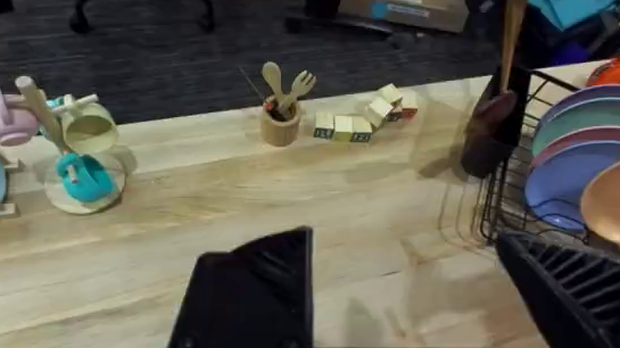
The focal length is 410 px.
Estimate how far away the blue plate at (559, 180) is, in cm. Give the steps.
Actual size ~ 15.4 cm
Opposite edges: (542, 218), (604, 141)
Size in pixels = sqrt((604 - 542)**2 + (218 - 141)**2) = 99 px
Distance = focal length * actual size / size in pixels = 410 * 15.4 / 99 = 63.8 cm
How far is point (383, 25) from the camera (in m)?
1.993
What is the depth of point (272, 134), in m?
0.634
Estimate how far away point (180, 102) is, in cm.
168.9
